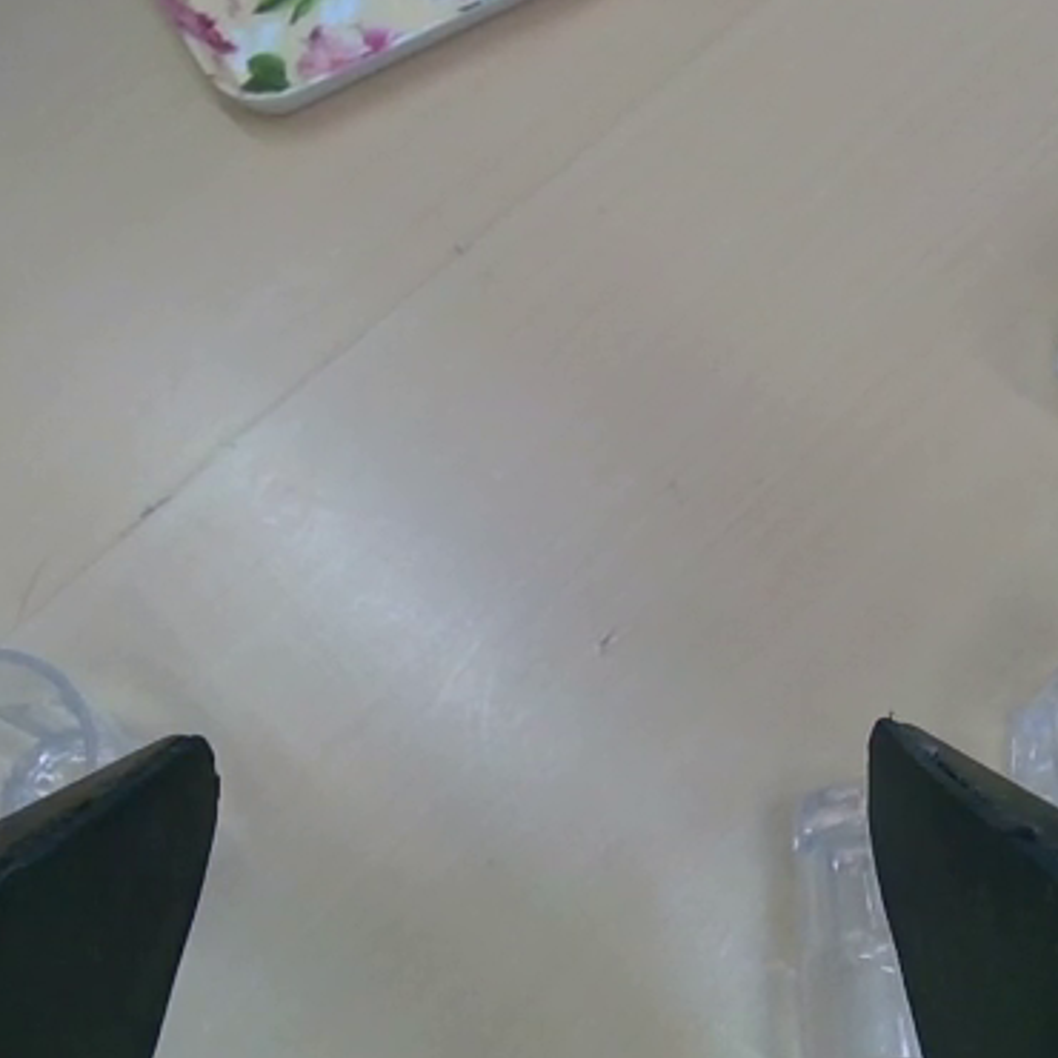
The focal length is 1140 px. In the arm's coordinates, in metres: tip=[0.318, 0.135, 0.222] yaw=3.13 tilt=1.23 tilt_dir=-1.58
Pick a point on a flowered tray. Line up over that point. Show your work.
Flowered tray: at (290, 7)
Going straight down, the gripper lands at: (570, 908)
Offset right in the picture ≈ -0.106 m
Offset up in the picture ≈ 0.333 m
Picture right, in the arm's axes = (cos(yaw), sin(yaw)) = (cos(3.13), sin(3.13)) = (-1.000, 0.012)
Picture up, in the arm's axes = (-sin(yaw), cos(yaw)) = (-0.012, -1.000)
Move = offset right * picture right + offset up * picture up = -0.106 * (-1.000, 0.012) + 0.333 * (-0.012, -1.000) = (0.102, -0.334) m
Target = tip + move = (0.318, 0.135) + (0.102, -0.334) = (0.420, -0.199) m
Distance to move = sqrt(0.102^2 + (-0.334)^2) = 0.349 m
Lined up before moving (within 0.02 m)? 0.349 >= 0.02, so no
